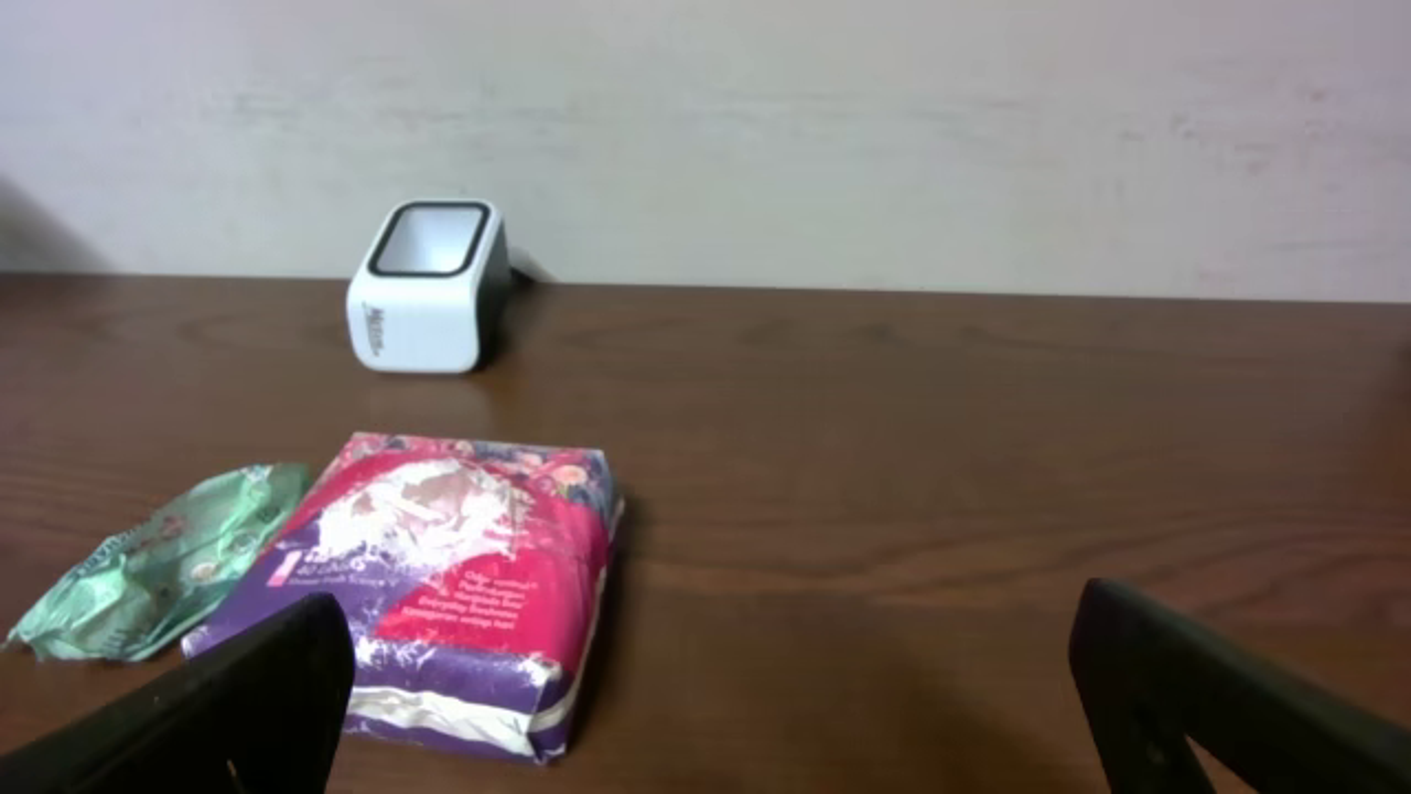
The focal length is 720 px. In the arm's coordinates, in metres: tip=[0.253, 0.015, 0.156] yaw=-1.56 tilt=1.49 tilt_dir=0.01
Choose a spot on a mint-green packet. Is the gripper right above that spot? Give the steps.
Mint-green packet: pixel (159, 574)
Going straight down, the gripper lands: below the picture
Offset right in the picture ≈ -0.223 m
Offset up in the picture ≈ 0.150 m
Picture right, in the arm's axes = (cos(yaw), sin(yaw)) = (cos(-1.56), sin(-1.56)) = (0.011, -1.000)
Picture up, in the arm's axes = (-sin(yaw), cos(yaw)) = (1.000, 0.011)
Move = offset right × picture right + offset up × picture up = -0.223 × (0.011, -1.000) + 0.150 × (1.000, 0.011) = (0.148, 0.225) m
Goal = tip + move = (0.253, 0.015) + (0.148, 0.225) = (0.401, 0.240) m
Length of the move = √(0.148² + 0.225²) = 0.269 m
Lined up (within 0.02 m)? 0.269 ≥ 0.02, so no
